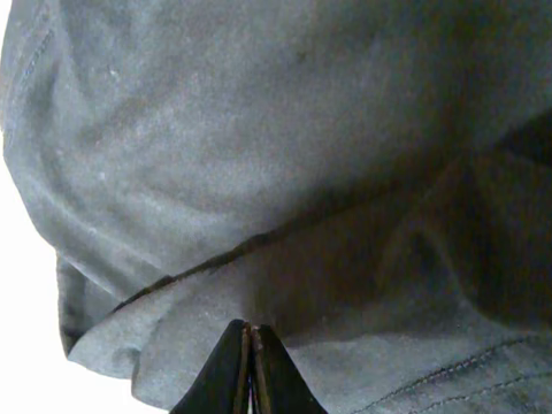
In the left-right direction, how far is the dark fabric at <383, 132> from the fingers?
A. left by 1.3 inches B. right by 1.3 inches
B.
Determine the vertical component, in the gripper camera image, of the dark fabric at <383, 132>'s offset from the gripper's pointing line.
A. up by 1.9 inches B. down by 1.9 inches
A.
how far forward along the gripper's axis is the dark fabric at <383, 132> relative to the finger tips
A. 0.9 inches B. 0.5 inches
A.
